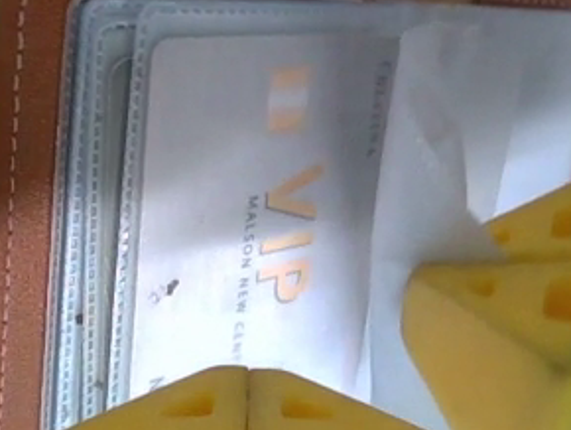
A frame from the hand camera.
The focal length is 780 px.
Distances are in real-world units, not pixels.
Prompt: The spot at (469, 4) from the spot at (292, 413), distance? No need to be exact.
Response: 11 cm

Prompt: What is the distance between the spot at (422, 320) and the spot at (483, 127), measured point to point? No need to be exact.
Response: 7 cm

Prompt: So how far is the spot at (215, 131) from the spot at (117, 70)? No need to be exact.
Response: 2 cm

